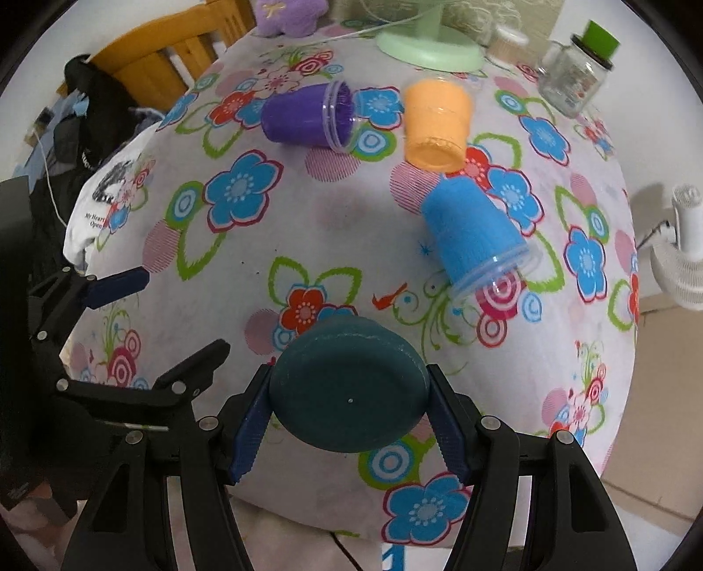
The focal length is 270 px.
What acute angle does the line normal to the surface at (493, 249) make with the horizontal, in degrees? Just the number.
63

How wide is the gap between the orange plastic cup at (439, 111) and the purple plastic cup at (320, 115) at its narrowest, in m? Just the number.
0.049

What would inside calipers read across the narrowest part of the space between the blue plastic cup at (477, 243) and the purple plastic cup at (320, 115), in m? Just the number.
0.083

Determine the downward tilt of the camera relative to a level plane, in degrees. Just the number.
78

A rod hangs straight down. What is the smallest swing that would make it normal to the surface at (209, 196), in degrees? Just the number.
0

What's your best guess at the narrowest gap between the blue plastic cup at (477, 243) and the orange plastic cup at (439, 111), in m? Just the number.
0.032

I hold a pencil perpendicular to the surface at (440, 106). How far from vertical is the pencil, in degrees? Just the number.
24

